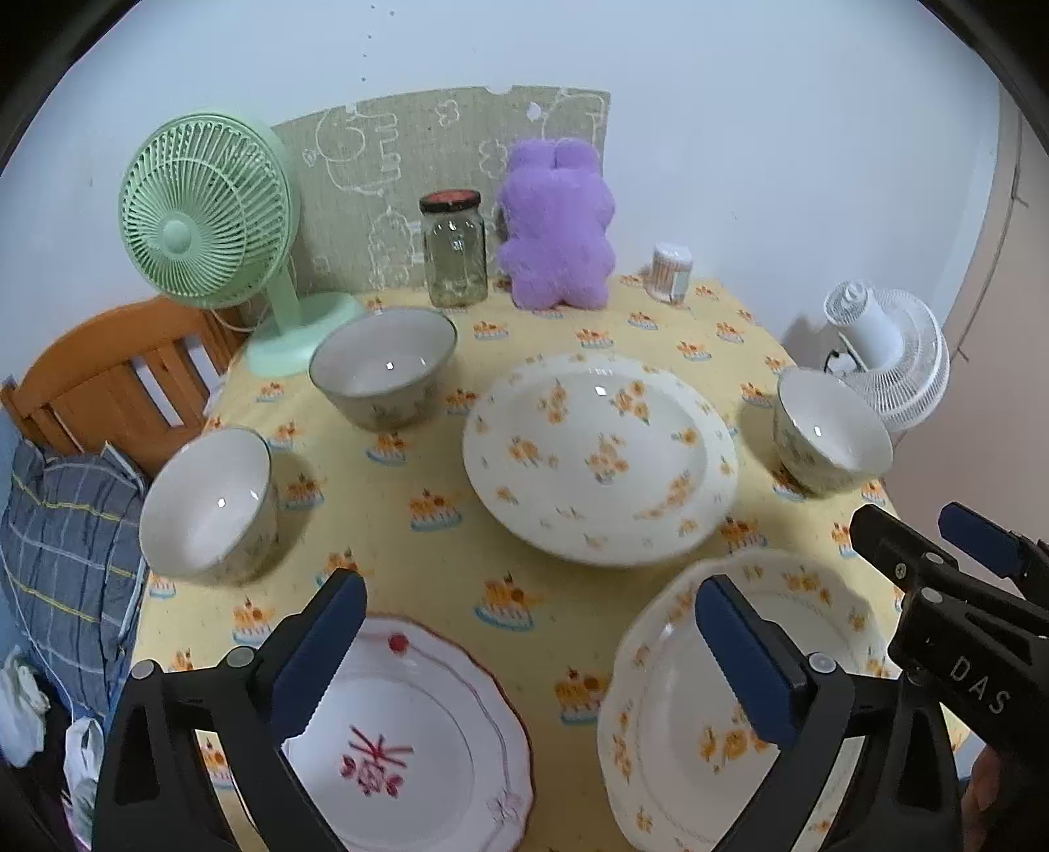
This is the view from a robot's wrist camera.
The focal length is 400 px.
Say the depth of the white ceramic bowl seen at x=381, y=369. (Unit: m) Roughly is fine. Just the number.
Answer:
0.35
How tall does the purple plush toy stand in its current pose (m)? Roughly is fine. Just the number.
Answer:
0.19
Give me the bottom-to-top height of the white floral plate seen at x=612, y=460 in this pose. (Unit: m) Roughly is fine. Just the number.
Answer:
0.03
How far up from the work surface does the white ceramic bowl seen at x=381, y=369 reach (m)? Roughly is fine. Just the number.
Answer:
0.07
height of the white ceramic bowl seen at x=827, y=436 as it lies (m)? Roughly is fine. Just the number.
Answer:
0.07
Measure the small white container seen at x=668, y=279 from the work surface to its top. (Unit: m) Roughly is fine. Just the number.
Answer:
0.07
